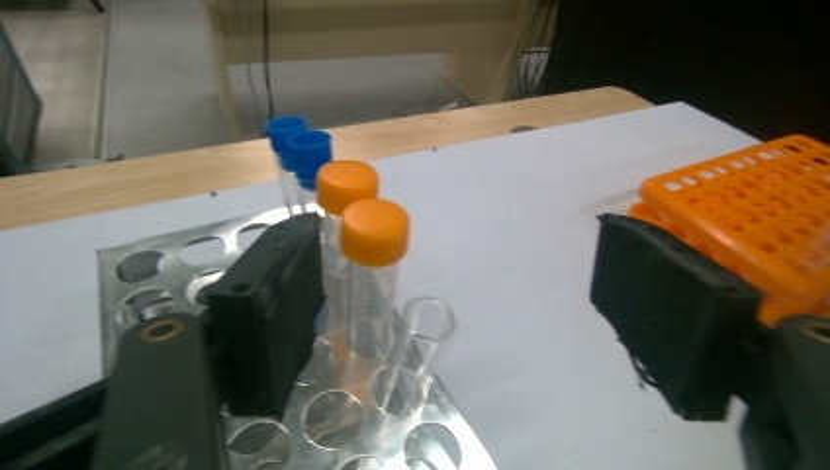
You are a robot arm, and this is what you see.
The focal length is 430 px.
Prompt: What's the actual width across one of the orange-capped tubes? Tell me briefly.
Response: I'd estimate 1.9 cm.

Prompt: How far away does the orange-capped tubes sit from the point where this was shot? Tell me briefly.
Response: Roughly 12.3 cm.

